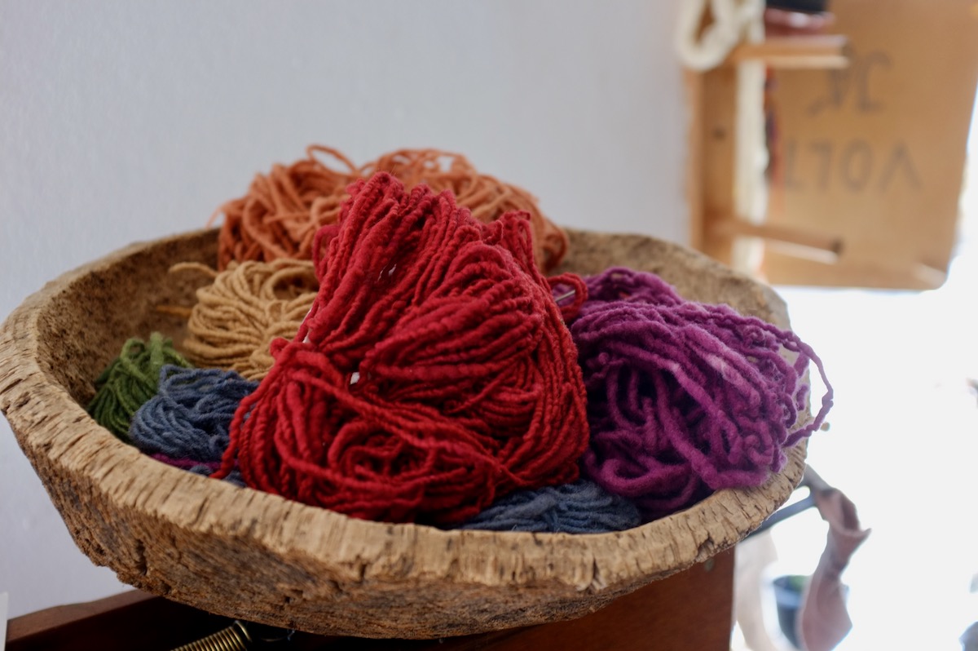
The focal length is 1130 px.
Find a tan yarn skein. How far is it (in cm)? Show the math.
Pixel: (323, 195)
Edges: (215, 212), (529, 195)
Size in the image = √((529 − 215)² + (212 − 195)²) = 314 px
Real size ≈ 19.7 cm
Depth = focal length × real size ÷ size in the image = 1130 × 19.7 ÷ 314 = 70.9 cm
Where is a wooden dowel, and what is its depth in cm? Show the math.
Pixel: (776, 234)
Edges: (709, 224), (841, 244)
Size in the image = √((841 − 709)² + (244 − 224)²) = 134 px
Real size ≈ 14.1 cm
Depth = focal length × real size ÷ size in the image = 1130 × 14.1 ÷ 134 = 118.9 cm
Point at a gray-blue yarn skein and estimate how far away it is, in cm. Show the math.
Pixel: (559, 511)
Edges: (458, 527), (637, 509)
Size in the image = √((637 − 458)² + (527 − 509)²) = 180 px
Real size ≈ 8.2 cm
Depth = focal length × real size ÷ size in the image = 1130 × 8.2 ÷ 180 = 51.5 cm
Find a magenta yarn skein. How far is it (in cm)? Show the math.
Pixel: (685, 393)
Edges: (569, 325), (784, 449)
Size in the image = √((784 − 569)² + (449 − 325)²) = 248 px
Real size ≈ 11.6 cm
Depth = focal length × real size ÷ size in the image = 1130 × 11.6 ÷ 248 = 52.9 cm
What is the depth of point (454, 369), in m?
0.492
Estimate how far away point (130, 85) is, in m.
0.820
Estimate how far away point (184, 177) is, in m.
0.873
